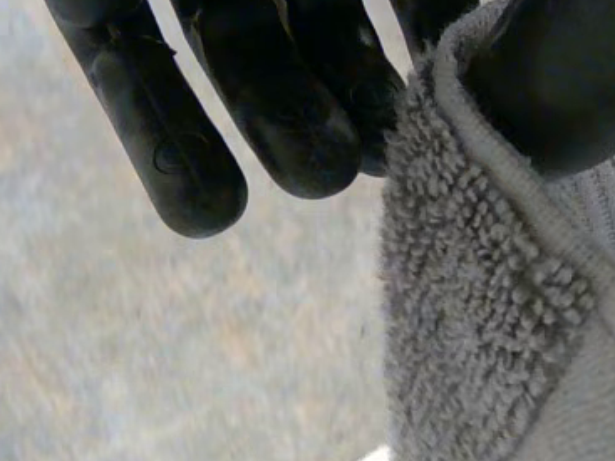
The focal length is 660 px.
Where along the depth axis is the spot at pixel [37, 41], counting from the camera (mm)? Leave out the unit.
590
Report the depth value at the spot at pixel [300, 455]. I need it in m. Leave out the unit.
0.598
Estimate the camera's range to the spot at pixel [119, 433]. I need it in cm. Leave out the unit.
58.7
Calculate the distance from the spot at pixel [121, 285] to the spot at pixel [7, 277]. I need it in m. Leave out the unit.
0.091
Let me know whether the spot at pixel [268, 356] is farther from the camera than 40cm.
Yes.
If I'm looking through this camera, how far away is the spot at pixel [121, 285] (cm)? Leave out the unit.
59.0
